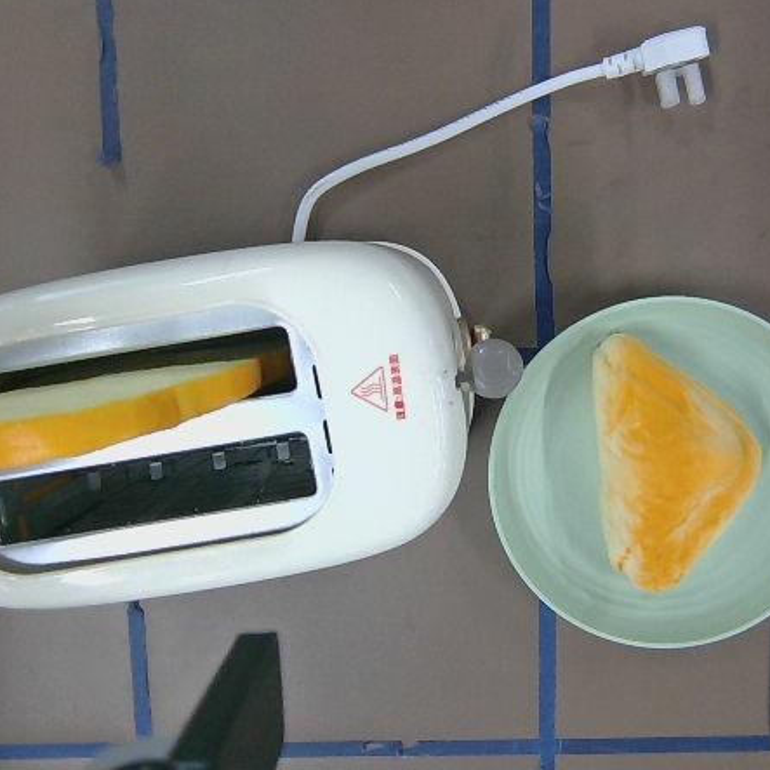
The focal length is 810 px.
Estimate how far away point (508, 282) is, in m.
0.457
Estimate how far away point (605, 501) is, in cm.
43.7
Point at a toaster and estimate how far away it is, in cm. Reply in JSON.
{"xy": [324, 470], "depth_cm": 31.3}
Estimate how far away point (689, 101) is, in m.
0.445
